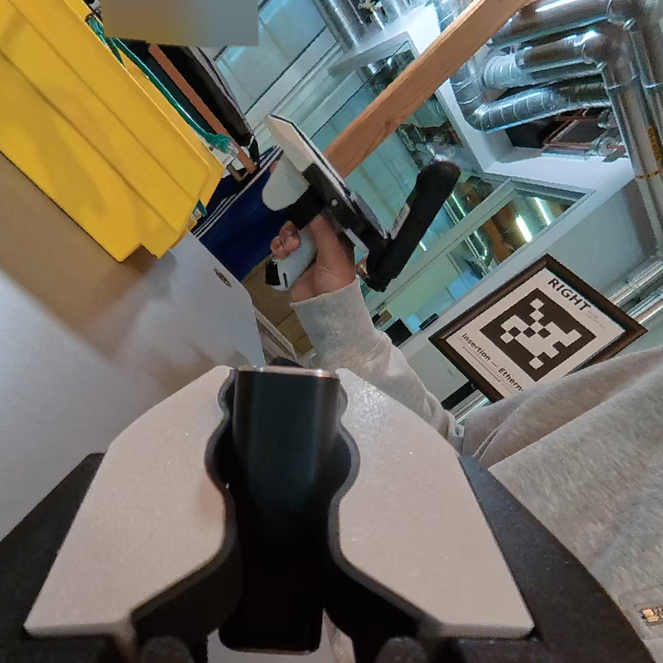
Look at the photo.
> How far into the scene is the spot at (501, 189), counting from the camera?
426 cm
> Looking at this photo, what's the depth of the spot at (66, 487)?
8 cm
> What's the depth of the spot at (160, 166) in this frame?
34 cm
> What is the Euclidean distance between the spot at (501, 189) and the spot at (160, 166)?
432 cm
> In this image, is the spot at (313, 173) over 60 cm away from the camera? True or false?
false
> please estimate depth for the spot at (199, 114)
163 cm
